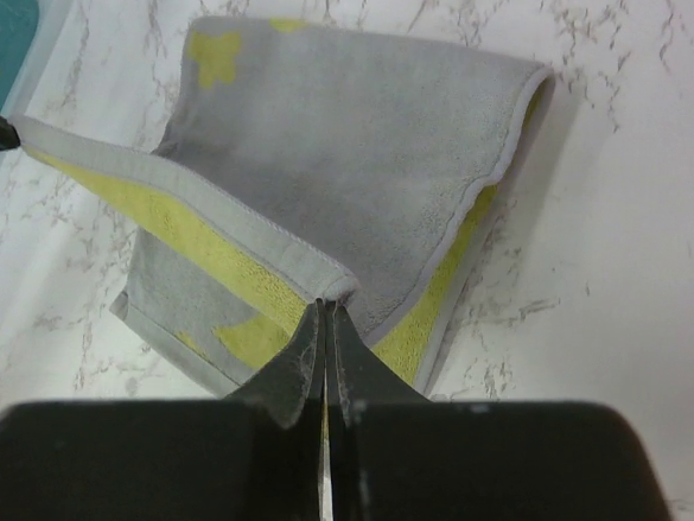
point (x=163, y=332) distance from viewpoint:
32.8 centimetres.
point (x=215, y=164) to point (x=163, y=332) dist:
12.6 centimetres.
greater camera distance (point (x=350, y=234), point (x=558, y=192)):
Point (x=350, y=234).
